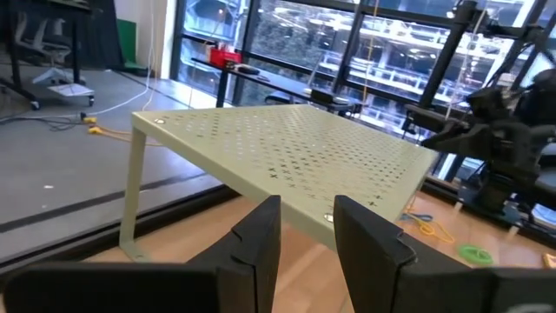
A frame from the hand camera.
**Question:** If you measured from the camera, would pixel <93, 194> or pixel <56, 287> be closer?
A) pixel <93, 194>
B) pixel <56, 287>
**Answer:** B

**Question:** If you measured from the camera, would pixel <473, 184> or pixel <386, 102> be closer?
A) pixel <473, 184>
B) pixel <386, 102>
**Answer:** A

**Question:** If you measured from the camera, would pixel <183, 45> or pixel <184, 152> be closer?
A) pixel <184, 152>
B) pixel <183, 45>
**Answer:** A

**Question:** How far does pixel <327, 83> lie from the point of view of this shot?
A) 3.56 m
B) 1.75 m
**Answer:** A

